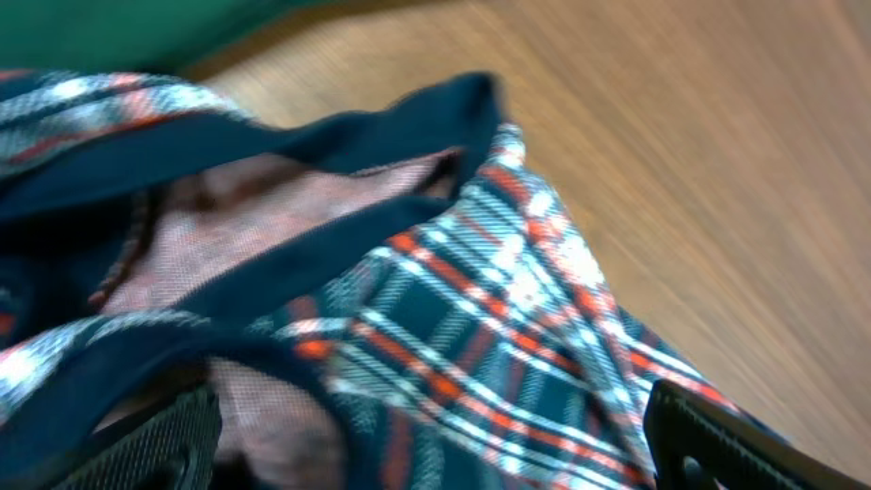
How much distance separates the camera from the plaid garment at pixel (x=482, y=358), in m? Return JSON. -> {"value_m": 0.177}
Could you tell me how far to the left or right the plaid garment at pixel (x=482, y=358) is from the fingers, in m? Return JSON. Count right as positive. -> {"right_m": 0.019}
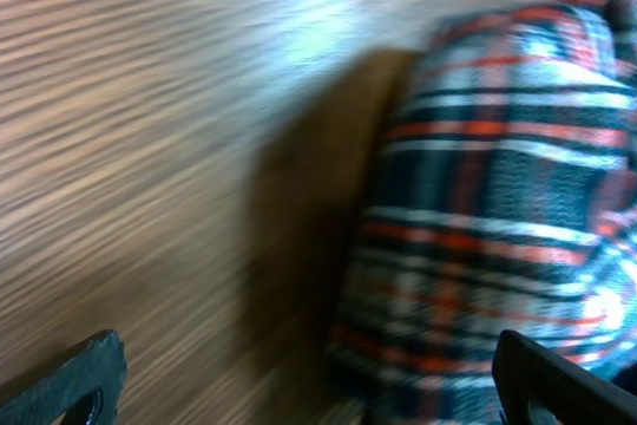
How much distance separates the camera from the plaid cloth at pixel (x=521, y=240), in m? Return JSON. -> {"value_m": 0.106}
Could you tell me how far to the left or right the plaid cloth at pixel (x=521, y=240) is from the fingers, in m? Return JSON. Count right as positive. -> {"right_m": 0.059}
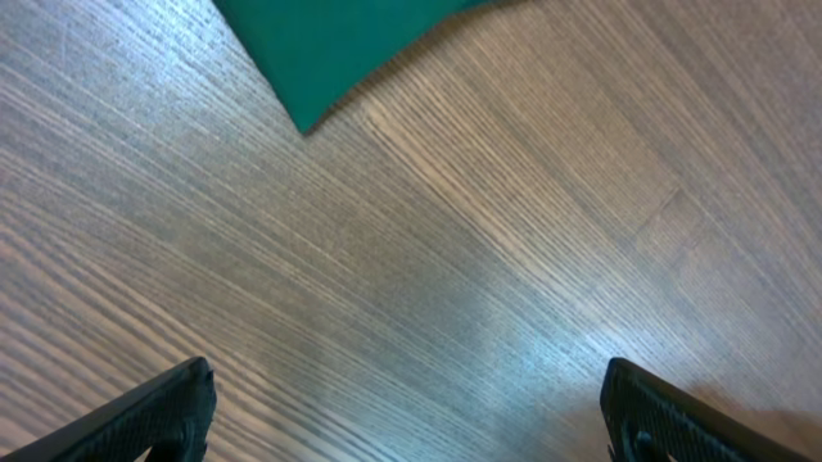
How much distance separates the camera from the green garment at pixel (x=317, y=42), in m? Return JSON. -> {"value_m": 0.157}
Could you tell me how far to the left or right the green garment at pixel (x=317, y=42) is from the fingers, in m? Return JSON. Positive means right. -> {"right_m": -0.035}
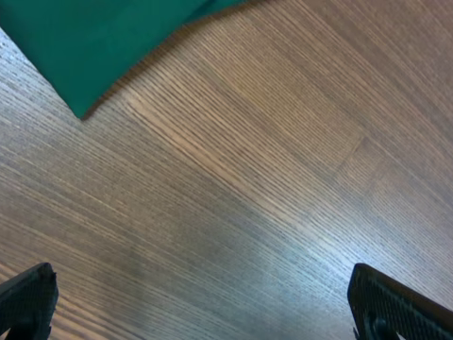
How much distance separates the camera from the green garment at pixel (x=84, y=38), in m? Return JSON. -> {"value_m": 0.157}
Could you tell me how far to the left or right the green garment at pixel (x=84, y=38) is from the fingers, in m? Return JSON. Positive means right. -> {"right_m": -0.062}
